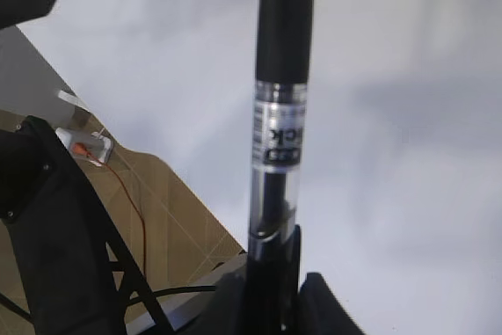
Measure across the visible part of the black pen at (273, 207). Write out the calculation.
True size: about 1.0 cm
Edge pixels: (250, 206), (295, 208)
Size in the image = sqrt((295 - 250)^2 + (208 - 206)^2) = 45 px
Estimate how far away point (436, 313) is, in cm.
33.2
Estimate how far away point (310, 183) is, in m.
0.385
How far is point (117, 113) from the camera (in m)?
0.494
